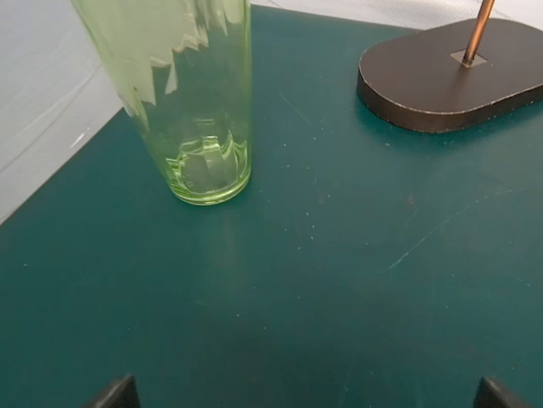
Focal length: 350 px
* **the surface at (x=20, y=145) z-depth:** 31 cm
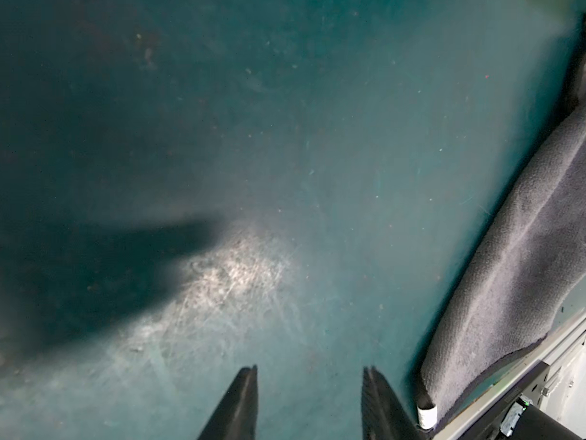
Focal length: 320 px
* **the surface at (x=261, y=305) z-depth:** 14 cm
